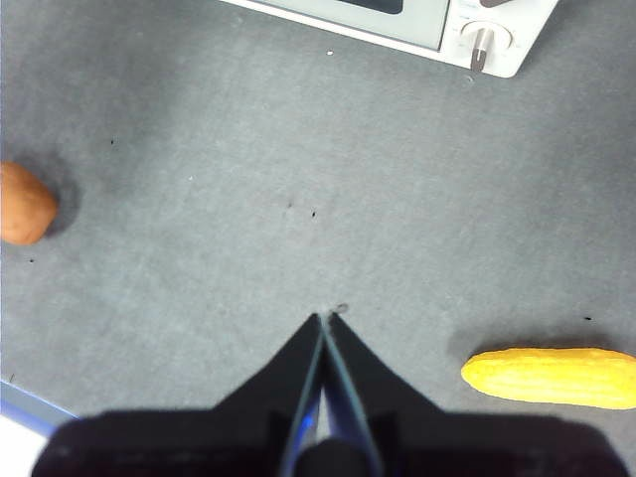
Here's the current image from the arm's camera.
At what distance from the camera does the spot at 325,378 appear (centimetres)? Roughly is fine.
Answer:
I'd estimate 12 cm.
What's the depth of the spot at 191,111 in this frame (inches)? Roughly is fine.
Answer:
About 17 in from the camera.
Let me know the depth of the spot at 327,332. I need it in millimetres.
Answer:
Somewhere near 114 mm.
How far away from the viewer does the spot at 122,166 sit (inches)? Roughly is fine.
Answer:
17 in or so.
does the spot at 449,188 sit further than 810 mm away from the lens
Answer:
Nope
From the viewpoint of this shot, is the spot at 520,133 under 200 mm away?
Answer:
Nope
